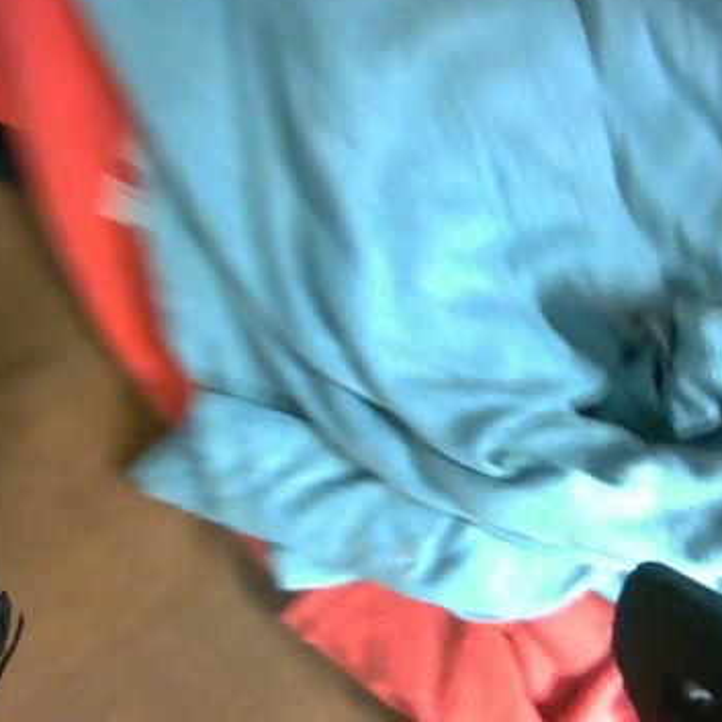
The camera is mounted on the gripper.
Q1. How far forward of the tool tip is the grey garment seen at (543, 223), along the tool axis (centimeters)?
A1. 18.1 centimeters.

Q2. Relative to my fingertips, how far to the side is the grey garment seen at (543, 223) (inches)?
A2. 3.5 inches to the right.

